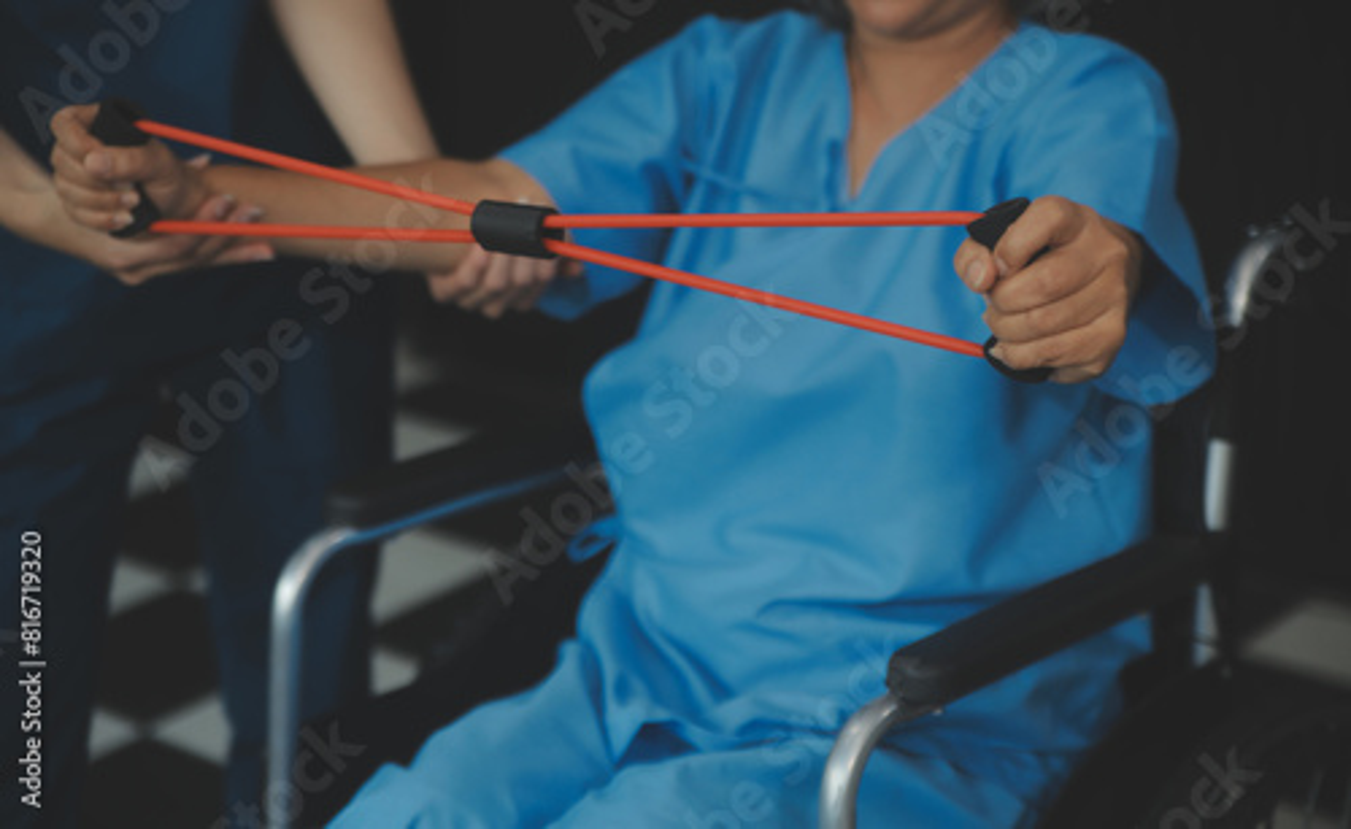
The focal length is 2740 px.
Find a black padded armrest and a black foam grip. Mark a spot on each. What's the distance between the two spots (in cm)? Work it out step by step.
Black padded armrest: pixel (1047, 619), depth ≈ 199.5 cm
Black foam grip: pixel (990, 241), depth ≈ 186.0 cm
Offset across the image ≈ 27.3 cm
Depth offset = 199.5 − 186.0 = 13.5 cm
Straight-line distance = √(offset across the image² + depth offset²) = √(27.3² + 13.5²) = 30.5 cm
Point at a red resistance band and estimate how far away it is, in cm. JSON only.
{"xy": [552, 230], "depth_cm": 199.2}
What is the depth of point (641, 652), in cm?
225.6
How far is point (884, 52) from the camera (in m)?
2.267
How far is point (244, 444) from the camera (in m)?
2.540
